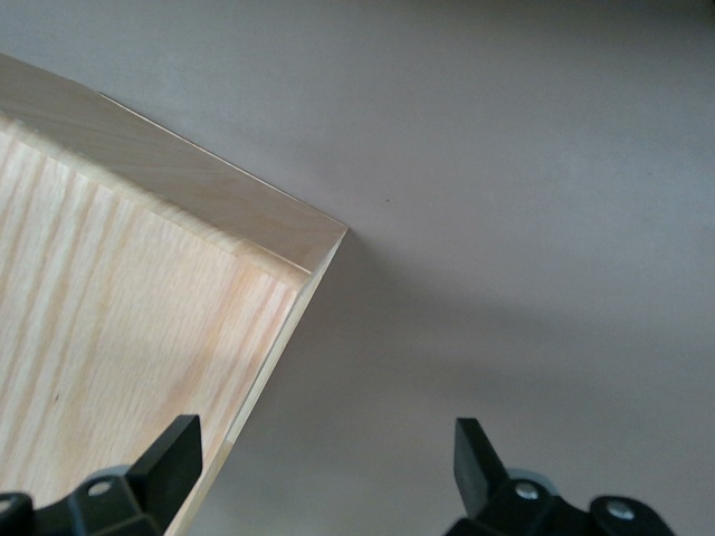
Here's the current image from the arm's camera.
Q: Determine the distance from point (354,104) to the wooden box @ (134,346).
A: The Euclidean distance from point (354,104) to the wooden box @ (134,346) measures 31.3 centimeters.
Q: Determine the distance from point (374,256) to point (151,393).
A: The Euclidean distance from point (374,256) to point (151,393) measures 28.6 centimeters.
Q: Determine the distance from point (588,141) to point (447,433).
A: The Euclidean distance from point (588,141) to point (447,433) measures 36.1 centimeters.
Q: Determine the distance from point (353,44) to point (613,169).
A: The Euclidean distance from point (353,44) to point (613,169) measures 28.3 centimeters.
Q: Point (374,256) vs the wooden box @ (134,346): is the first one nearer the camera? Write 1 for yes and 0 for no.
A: 0
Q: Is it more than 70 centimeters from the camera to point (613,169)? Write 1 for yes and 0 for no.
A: 0
